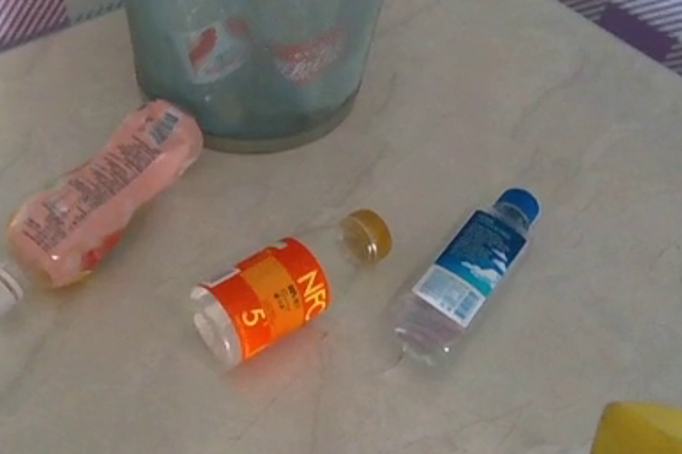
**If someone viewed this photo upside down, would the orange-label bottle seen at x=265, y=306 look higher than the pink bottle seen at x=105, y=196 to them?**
yes

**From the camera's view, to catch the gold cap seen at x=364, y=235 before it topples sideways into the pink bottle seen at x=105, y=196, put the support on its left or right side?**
left

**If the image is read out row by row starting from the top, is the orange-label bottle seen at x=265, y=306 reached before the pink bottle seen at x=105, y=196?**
no

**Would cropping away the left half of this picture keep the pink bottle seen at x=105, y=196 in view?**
no

